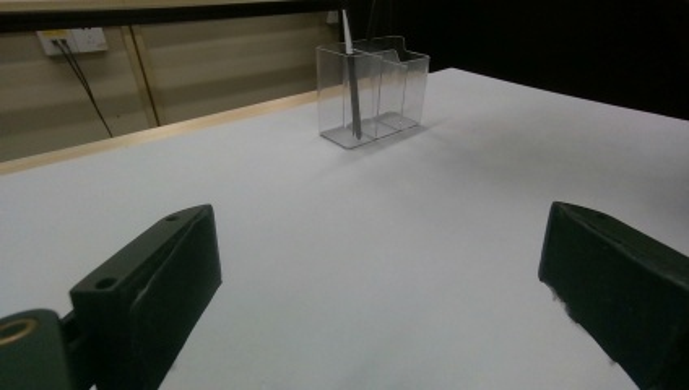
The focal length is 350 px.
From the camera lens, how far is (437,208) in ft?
0.992

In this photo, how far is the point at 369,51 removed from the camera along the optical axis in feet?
1.372

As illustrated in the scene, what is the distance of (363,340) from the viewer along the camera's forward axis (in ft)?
0.638

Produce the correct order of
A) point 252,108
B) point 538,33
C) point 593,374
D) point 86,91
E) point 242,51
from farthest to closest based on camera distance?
point 242,51 → point 86,91 → point 538,33 → point 252,108 → point 593,374

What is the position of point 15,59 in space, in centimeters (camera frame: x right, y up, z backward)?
(-99.1, 40.9, -105.4)

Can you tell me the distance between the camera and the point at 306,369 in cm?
18.0

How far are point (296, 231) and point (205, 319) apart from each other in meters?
0.092

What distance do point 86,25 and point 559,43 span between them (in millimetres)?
1224

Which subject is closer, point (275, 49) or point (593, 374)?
point (593, 374)

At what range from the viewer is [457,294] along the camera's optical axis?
223mm

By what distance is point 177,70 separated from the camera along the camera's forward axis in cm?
140.5

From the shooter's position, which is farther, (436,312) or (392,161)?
(392,161)

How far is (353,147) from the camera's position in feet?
1.291

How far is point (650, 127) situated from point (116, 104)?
59.83 inches

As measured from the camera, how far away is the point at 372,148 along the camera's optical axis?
396 mm

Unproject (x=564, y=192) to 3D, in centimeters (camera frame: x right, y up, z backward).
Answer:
(20.5, 0.3, -32.8)

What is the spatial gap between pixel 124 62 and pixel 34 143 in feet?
1.309

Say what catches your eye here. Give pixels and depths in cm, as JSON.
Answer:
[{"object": "organiser", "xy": [372, 93], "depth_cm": 37.6}]
